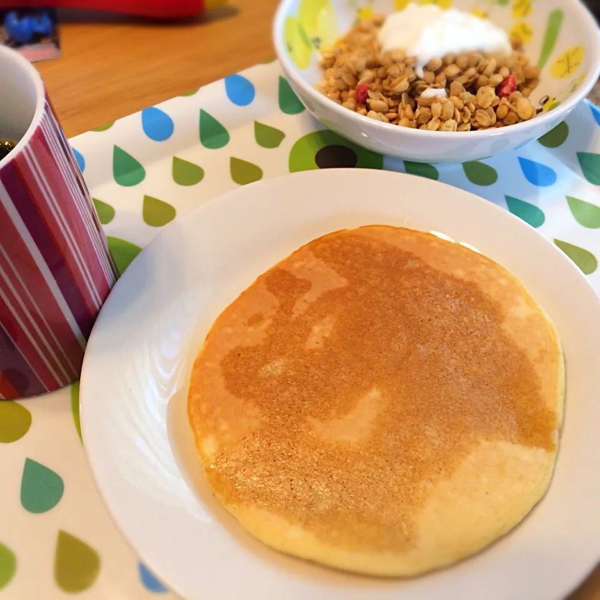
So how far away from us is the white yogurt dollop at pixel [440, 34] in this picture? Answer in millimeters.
The depth is 447 millimeters.
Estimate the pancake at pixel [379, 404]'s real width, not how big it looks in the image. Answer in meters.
About 0.159 meters, judging by the image.
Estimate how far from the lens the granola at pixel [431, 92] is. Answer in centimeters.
42.5 centimeters from the camera.
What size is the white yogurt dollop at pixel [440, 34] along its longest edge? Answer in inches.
About 2.9 inches.
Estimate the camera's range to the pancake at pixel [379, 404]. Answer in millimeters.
Approximately 345 millimeters.
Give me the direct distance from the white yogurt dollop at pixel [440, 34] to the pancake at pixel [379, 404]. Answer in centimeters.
Roughly 22.0 centimeters in a straight line.
